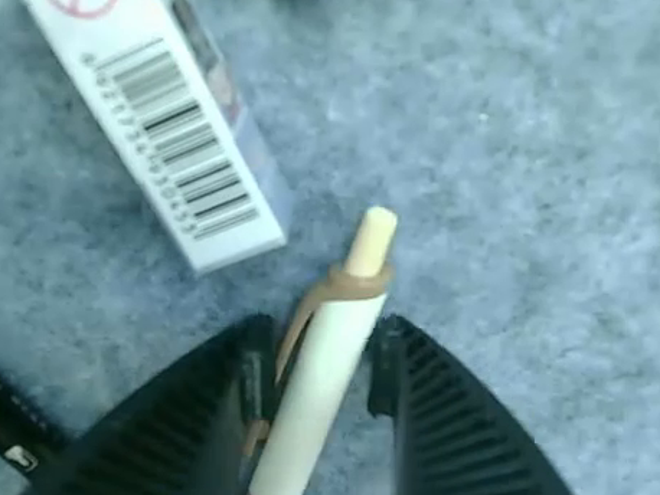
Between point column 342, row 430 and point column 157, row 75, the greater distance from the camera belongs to point column 342, row 430.
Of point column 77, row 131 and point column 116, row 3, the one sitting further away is point column 77, row 131.
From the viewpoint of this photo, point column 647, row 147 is 10.3cm away.
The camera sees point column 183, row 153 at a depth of 8.8cm.
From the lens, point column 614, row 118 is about 10.1cm away.
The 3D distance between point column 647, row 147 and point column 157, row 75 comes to 7.6cm.
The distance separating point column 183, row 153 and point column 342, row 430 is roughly 7.0cm.
